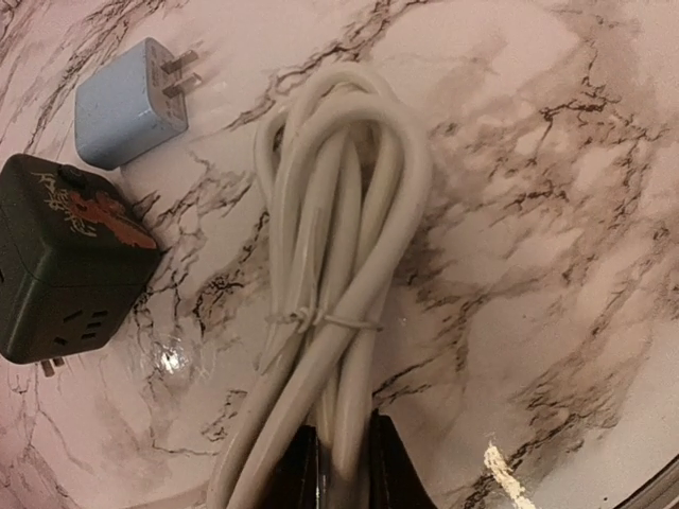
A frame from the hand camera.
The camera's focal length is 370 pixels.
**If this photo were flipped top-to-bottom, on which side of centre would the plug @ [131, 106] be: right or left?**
Left

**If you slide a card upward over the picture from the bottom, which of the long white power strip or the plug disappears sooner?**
The long white power strip

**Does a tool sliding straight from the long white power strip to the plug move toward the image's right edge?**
No

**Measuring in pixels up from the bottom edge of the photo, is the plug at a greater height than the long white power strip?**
Yes

